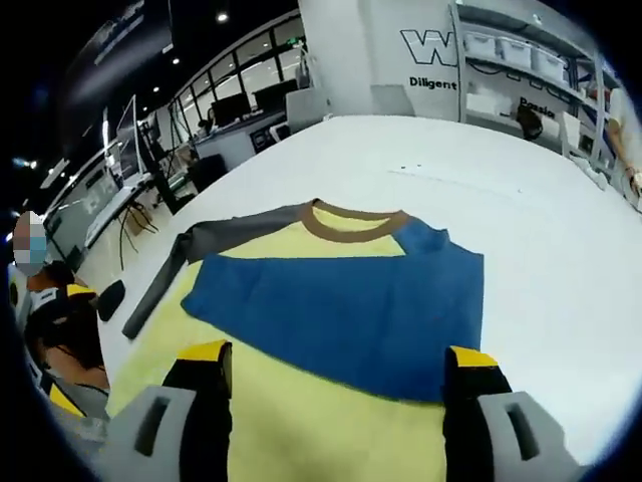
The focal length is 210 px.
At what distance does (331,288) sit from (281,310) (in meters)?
0.05

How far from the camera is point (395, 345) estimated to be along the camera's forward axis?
0.469 feet

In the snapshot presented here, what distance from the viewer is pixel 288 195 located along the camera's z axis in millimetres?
351

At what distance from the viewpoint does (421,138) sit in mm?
488

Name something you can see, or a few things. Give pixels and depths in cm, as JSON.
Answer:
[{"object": "wide blue panel", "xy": [352, 312], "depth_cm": 17.0}]

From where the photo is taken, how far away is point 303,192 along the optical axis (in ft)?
1.14

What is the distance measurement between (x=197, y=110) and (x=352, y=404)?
6035mm

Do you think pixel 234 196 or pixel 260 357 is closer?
pixel 260 357

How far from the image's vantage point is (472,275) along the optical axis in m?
0.17

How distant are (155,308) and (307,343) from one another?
9.47 inches

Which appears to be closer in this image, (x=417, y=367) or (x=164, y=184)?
(x=417, y=367)

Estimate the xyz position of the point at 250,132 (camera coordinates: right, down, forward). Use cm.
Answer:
(-78.2, -113.2, 166.9)

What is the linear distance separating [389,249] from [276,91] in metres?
3.47

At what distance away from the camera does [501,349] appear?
4.64 inches

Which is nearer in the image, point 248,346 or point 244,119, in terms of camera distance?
point 248,346

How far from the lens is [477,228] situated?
0.22 m

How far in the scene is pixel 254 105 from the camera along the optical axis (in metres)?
2.95

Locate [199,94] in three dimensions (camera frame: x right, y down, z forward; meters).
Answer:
(-3.221, -3.773, 3.267)
